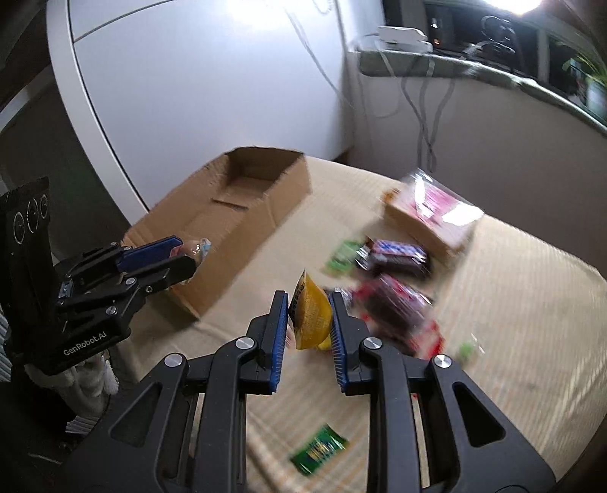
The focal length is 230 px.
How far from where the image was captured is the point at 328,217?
31.1cm

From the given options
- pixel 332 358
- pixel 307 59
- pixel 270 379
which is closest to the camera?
pixel 270 379

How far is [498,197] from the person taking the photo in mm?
461

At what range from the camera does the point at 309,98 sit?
513mm

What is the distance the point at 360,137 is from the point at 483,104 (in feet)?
1.35

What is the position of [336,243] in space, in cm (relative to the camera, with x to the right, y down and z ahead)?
(3.7, 0.5, 27.7)

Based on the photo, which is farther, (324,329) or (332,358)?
(332,358)

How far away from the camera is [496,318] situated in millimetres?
168

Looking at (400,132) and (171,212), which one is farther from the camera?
(400,132)

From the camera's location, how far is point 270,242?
297 millimetres

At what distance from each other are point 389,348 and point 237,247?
202mm

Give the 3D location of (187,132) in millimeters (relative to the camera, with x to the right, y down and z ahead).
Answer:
(-206, -187, 339)

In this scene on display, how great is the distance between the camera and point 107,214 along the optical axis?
11.87 inches

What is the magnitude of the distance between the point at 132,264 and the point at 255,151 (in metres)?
0.28

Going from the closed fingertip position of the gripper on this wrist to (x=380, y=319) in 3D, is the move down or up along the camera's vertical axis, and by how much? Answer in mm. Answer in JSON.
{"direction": "down", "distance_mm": 24}

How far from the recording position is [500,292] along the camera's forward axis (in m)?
0.18

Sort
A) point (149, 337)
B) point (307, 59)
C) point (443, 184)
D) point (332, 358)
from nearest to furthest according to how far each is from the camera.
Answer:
point (332, 358), point (149, 337), point (307, 59), point (443, 184)

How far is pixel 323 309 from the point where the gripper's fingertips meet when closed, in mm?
29

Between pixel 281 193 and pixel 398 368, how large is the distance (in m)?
0.25

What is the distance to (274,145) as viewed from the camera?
506 mm

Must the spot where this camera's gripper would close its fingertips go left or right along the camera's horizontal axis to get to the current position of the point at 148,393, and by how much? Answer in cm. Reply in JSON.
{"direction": "left", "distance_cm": 4.8}

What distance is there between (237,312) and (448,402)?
8.65 inches

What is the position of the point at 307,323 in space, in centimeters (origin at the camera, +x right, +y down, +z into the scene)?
(0.1, 3.9, 10.2)

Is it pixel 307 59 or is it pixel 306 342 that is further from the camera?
pixel 307 59

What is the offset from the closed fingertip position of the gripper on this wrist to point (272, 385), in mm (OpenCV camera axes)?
(-12, 12, -64)

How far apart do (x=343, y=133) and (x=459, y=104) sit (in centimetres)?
37.2

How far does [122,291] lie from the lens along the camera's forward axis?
106mm
